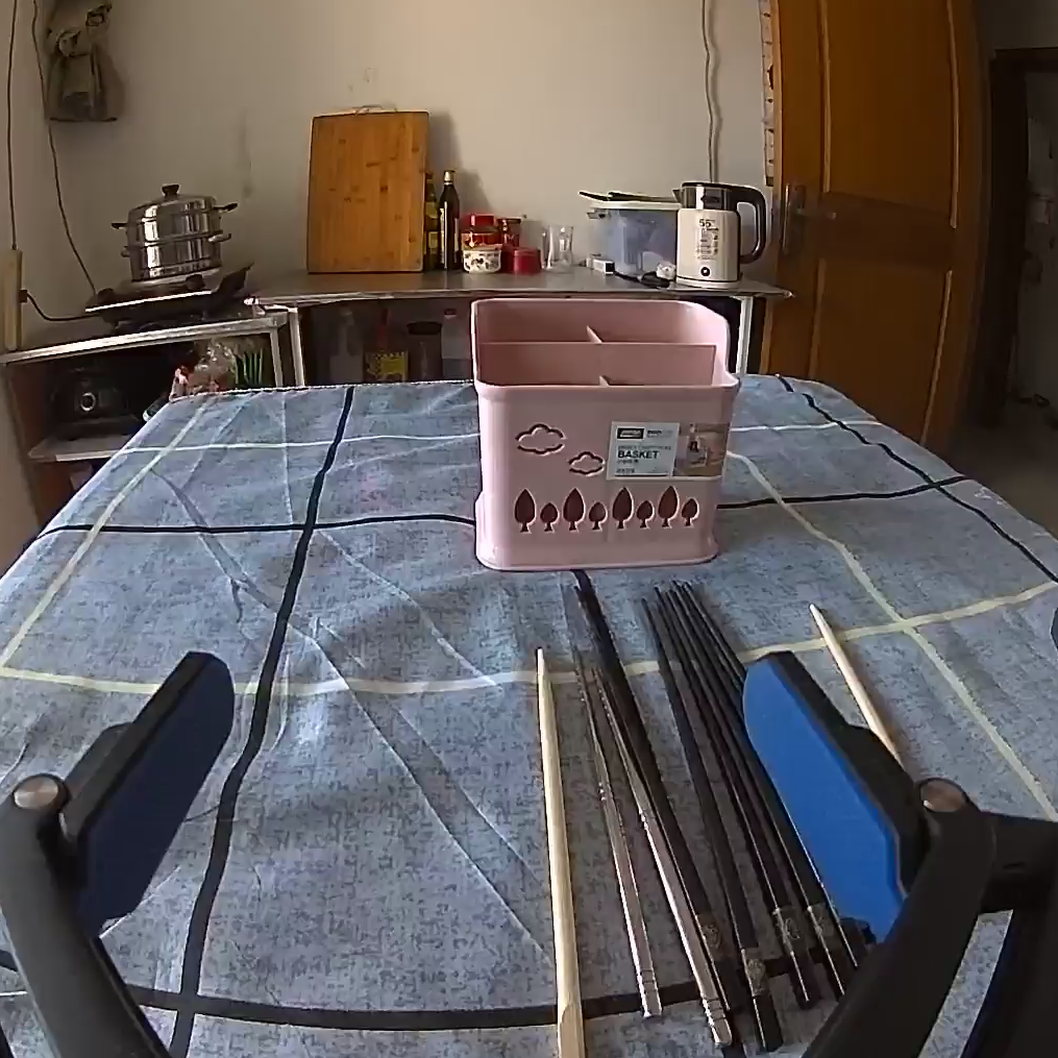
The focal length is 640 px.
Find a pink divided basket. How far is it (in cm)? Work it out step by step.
Pixel: (599, 478)
Edges: (480, 436), (729, 430)
Span in the image = √((729 - 480)² + (436 - 430)²) = 249 px
Physical span ≈ 13.9 cm
Depth = focal length × physical span / span in the image = 640 × 13.9 / 249 = 35.7 cm
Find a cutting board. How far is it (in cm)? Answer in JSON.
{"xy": [370, 192], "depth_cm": 153.0}
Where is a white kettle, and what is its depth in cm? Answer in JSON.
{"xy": [714, 234], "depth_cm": 126.8}
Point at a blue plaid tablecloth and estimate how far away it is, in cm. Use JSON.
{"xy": [339, 593], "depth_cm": 34.2}
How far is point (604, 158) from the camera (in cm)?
159.5
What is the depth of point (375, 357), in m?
1.624
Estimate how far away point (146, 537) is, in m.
0.393
